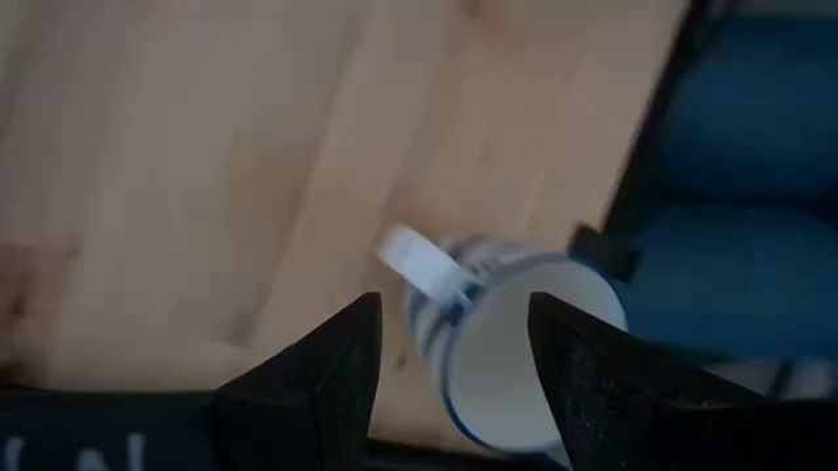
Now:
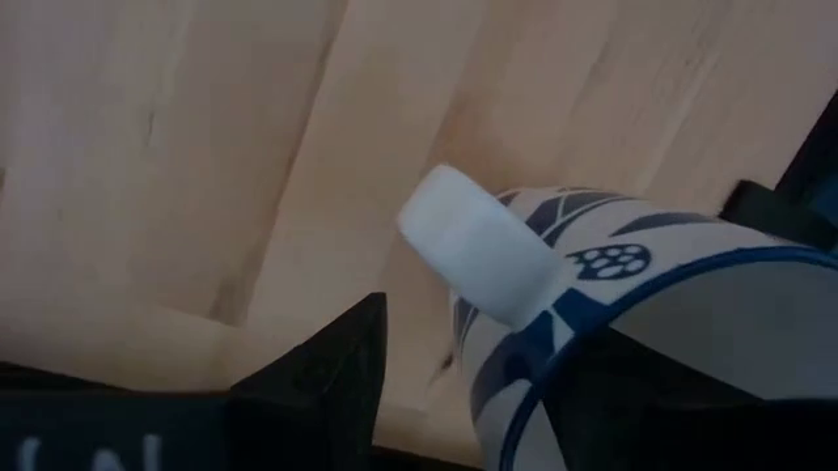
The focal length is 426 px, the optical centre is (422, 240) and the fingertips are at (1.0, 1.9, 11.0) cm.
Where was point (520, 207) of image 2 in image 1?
[444, 246]
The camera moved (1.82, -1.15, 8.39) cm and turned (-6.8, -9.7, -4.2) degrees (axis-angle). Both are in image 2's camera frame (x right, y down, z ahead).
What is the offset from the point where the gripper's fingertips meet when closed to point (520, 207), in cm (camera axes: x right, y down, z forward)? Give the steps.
Match in image 1: (444, 246)
Lens distortion: small
Corrected for the turn = (444, 246) rotated by (6.8, 9.7, 4.2) degrees = (519, 199)
Disparity in y = 199 − 207 = -8 px, too small to triangulate
Depth ≈ 13.9 cm
Right of the camera = (x − centre x) × depth / focal length = (520 − 422) × 13.9 / 426 = 3.2 cm
Down from the camera = (y − centre y) × depth / focal length = (207 − 240) × 13.9 / 426 = -1.1 cm
From the fingertips = (right, down, depth) − fingertips = (3.2, -1.1, 13.9) − (1.0, 1.9, 11.0) = (2.2, -3.0, 2.9) cm
Between the fingers? no
